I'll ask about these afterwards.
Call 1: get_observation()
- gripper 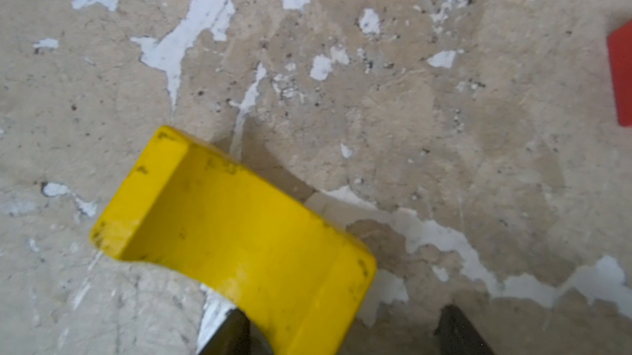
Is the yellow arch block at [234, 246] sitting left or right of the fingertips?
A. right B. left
B
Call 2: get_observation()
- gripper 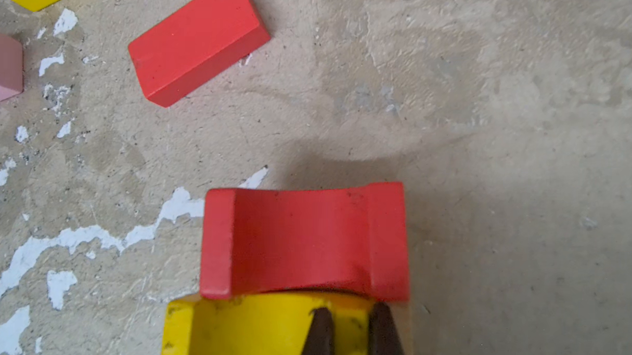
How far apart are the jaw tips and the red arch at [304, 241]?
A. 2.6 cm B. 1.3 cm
A
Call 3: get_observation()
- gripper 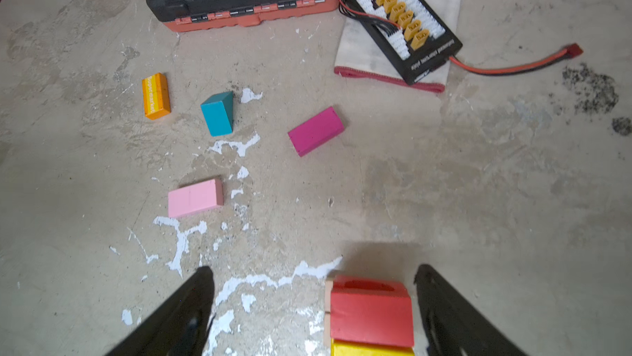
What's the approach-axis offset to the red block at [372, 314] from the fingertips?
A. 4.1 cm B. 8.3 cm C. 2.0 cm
A
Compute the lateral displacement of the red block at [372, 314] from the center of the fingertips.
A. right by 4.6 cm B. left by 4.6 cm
A
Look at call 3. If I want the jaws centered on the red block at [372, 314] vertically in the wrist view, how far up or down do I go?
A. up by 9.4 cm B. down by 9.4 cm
B
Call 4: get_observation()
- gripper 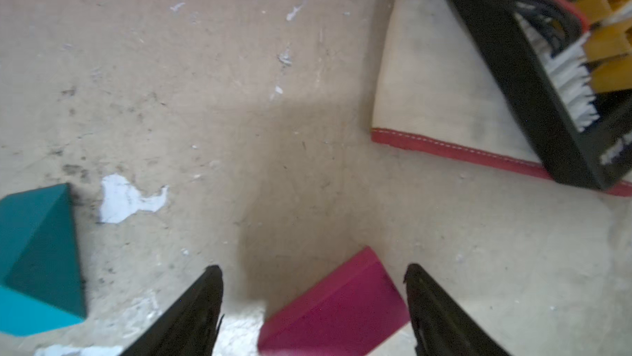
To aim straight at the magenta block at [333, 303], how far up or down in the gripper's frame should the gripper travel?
Down by 1.0 cm
